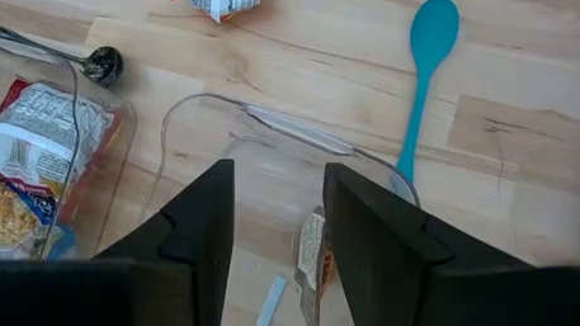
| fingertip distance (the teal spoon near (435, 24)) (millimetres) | 284 |
